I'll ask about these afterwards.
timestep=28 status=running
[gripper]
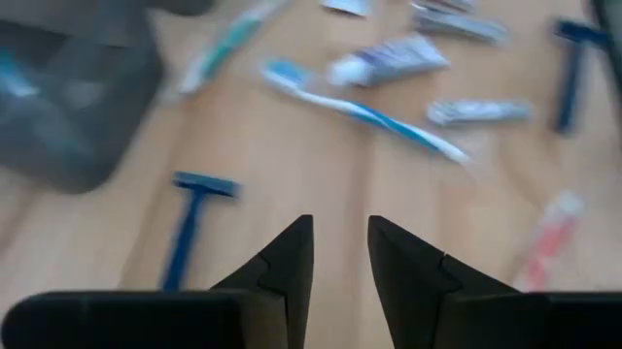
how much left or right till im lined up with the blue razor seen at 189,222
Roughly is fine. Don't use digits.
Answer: Left by three inches.
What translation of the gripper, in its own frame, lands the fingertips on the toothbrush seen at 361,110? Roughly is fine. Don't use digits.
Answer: Right by one inch, up by one inch, forward by five inches.
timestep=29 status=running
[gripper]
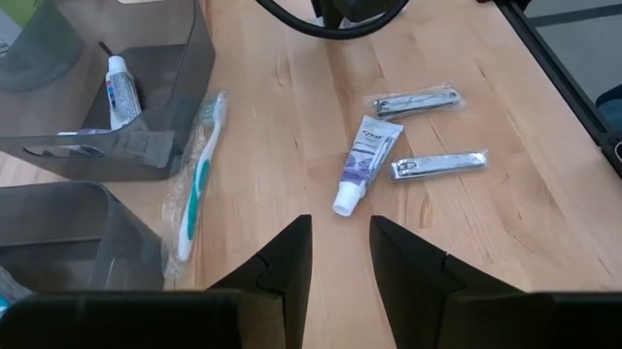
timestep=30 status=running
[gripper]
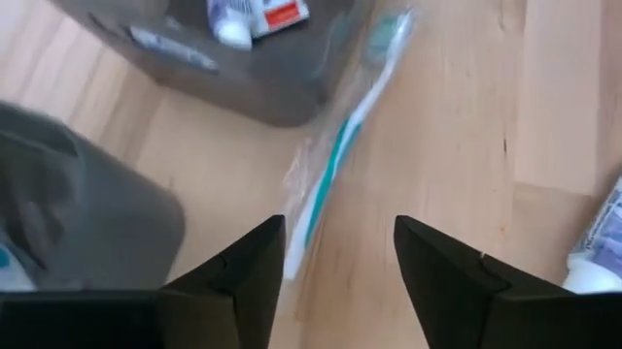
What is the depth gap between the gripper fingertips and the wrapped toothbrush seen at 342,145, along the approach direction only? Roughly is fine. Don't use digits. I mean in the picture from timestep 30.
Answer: Three inches.
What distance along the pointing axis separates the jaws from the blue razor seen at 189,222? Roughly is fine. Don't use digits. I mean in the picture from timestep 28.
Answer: Three inches.
